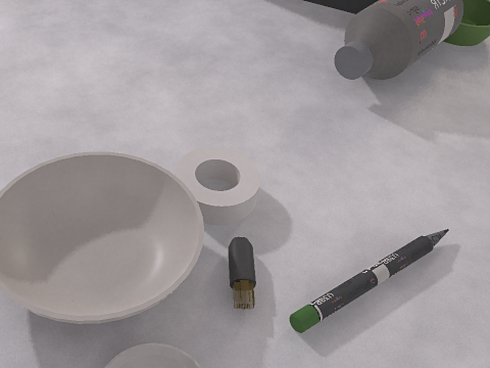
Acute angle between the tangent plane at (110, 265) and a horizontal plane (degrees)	0 deg
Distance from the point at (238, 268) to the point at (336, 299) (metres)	0.061 m
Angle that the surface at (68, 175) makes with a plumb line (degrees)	32 deg
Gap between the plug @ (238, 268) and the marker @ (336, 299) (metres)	0.022 m
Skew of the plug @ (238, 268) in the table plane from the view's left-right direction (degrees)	86 deg
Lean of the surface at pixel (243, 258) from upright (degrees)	89 deg
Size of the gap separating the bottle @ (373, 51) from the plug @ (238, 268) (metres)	0.203 m
